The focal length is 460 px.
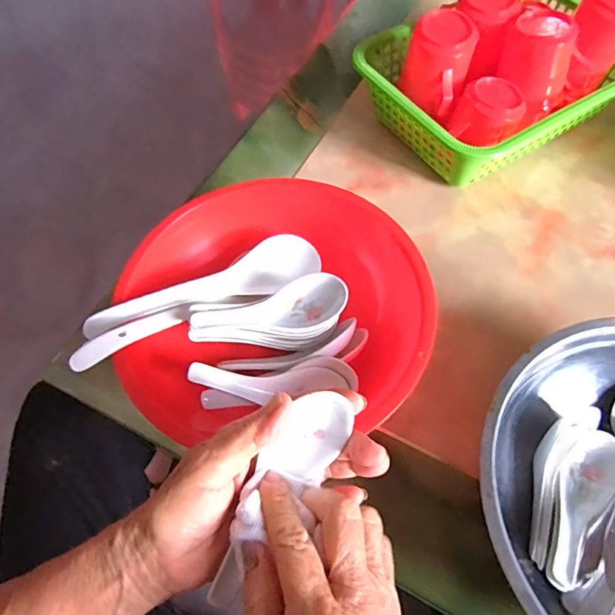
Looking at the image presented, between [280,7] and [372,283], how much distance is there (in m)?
2.123

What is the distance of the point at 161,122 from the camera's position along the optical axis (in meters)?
1.347

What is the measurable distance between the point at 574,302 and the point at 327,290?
24.6cm

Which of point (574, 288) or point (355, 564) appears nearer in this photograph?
point (355, 564)

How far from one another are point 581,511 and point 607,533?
2.0 cm

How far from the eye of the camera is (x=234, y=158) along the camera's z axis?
1.802ft

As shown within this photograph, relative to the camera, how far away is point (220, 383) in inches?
14.19

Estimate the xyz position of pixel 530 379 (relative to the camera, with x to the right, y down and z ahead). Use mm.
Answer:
(170, 55, 350)

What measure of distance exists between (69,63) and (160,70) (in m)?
0.311

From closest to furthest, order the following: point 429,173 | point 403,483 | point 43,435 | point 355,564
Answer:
point 355,564, point 403,483, point 43,435, point 429,173

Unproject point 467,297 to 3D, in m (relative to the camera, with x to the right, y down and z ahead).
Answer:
(0.158, -0.010, 0.450)

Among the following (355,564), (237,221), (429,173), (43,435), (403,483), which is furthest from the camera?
(429,173)

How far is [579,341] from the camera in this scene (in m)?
0.352

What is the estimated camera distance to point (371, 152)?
554mm

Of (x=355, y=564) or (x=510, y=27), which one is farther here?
(x=510, y=27)

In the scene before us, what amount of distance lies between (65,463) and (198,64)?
1.399 meters

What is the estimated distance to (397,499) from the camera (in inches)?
14.61

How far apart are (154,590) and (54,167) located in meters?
1.269

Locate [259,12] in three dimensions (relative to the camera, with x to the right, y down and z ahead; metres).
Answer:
(-0.217, -1.339, 2.073)

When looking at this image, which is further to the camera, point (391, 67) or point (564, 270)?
point (391, 67)

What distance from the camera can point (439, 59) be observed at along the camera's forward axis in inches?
18.31

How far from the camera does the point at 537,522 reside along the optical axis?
33.5 cm

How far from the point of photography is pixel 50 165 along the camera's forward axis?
48.44 inches
